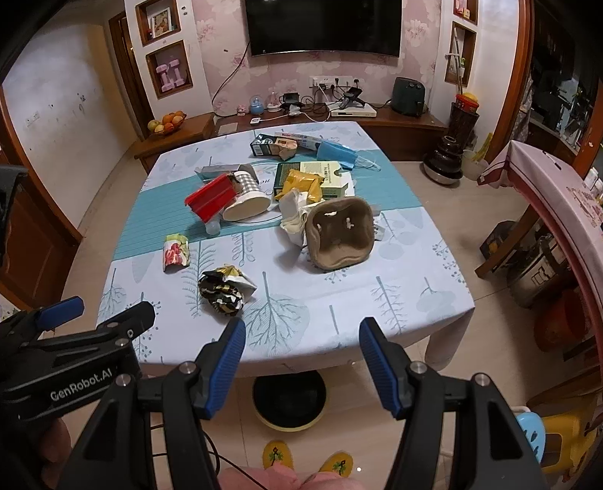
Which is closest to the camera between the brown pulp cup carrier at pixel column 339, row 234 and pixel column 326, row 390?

brown pulp cup carrier at pixel column 339, row 234

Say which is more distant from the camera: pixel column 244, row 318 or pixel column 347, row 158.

pixel column 347, row 158

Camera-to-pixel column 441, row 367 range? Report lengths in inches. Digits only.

15.8

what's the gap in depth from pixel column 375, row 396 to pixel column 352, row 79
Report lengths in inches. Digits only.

27.7

